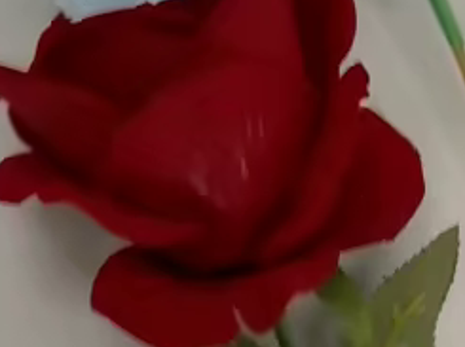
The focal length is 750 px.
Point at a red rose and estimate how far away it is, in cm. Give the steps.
Location: (230, 146)
Opposite edges: (133, 10), (267, 328)
Span in pixels = √((267 - 133)² + (328 - 10)²) = 345 px
Physical span ≈ 6.9 cm
Depth = focal length · physical span / span in pixels = 750 · 6.9 / 345 = 15.0 cm
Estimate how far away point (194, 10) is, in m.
0.15
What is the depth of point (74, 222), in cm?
19.0
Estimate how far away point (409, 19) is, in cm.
22.9
